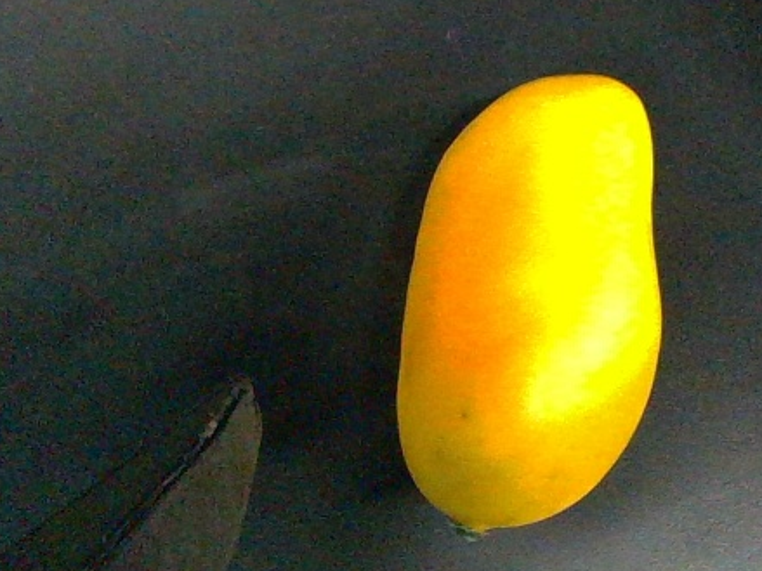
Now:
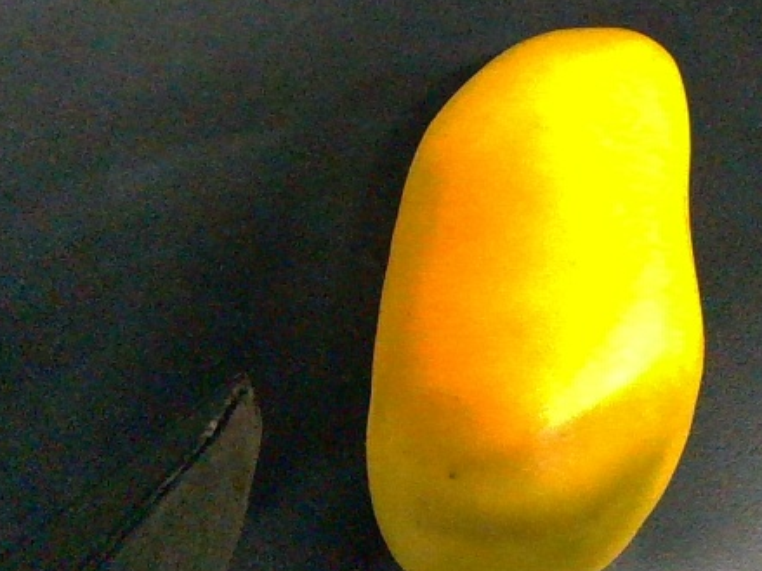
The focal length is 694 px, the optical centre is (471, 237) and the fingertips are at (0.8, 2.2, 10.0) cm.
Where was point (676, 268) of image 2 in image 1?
[640, 268]
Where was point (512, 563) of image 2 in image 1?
[511, 489]
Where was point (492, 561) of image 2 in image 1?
[494, 487]
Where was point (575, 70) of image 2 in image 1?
[558, 110]
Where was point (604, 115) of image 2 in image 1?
[581, 146]
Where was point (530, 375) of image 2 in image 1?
[523, 350]
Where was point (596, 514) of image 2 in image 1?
[576, 453]
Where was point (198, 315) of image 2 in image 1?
[256, 304]
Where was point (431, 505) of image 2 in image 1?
[447, 443]
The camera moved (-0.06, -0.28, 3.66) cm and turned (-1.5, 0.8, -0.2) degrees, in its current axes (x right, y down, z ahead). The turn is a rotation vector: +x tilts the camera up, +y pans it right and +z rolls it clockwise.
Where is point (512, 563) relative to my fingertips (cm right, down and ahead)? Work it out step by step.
Same point in image 1: (511, 489)
Lens distortion: small
Corrected for the turn = (511, 489) rotated by (1.5, -0.8, 0.2) degrees = (500, 469)
Parallax in y = 469 − 563 = -94 px
Pixels from centre = 469 − 237 = 232 px
Depth = (focal length × move down − pixels from centre × move ahead) ÷ parallax = (694 × (-0.28) − 232 × 3.66) ÷ (-94) = (-194.32 − 849.12) ÷ (-94) = -1043.44 ÷ (-94) = 11.1 cm
Right of the camera = (x − centre x) × depth ÷ focal length = (512 − 471) × 11.1 ÷ 694 = 0.7 cm
Down from the camera = (y − centre y) × depth ÷ focal length = (563 − 237) × 11.1 ÷ 694 = 5.2 cm
From the fingertips = (right, down, depth) − fingertips = (0.7, 5.2, 11.1) − (0.8, 2.2, 10.0) = (-0.1, 3.0, 1.1) cm
Between the fingers? no
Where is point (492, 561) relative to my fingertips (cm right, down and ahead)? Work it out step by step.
Same point in image 1: (494, 487)
Lens distortion: small
Corrected for the turn = (494, 487) rotated by (1.5, -0.8, 0.2) degrees = (483, 467)
Parallax in y = 467 − 561 = -94 px
Pixels from centre = 467 − 237 = 230 px
Depth = (focal length × move down − pixels from centre × move ahead) ÷ parallax = (694 × (-0.28) − 230 × 3.66) ÷ (-94) = (-194.32 − 841.8) ÷ (-94) = -1036.12 ÷ (-94) = 11.0 cm
Right of the camera = (x − centre x) × depth ÷ focal length = (492 − 471) × 11.0 ÷ 694 = 0.3 cm
Down from the camera = (y − centre y) × depth ÷ focal length = (561 − 237) × 11.0 ÷ 694 = 5.1 cm
From the fingertips = (right, down, depth) − fingertips = (0.3, 5.1, 11.0) − (0.8, 2.2, 10.0) = (-0.5, 2.9, 1.0) cm
Between the fingers? no
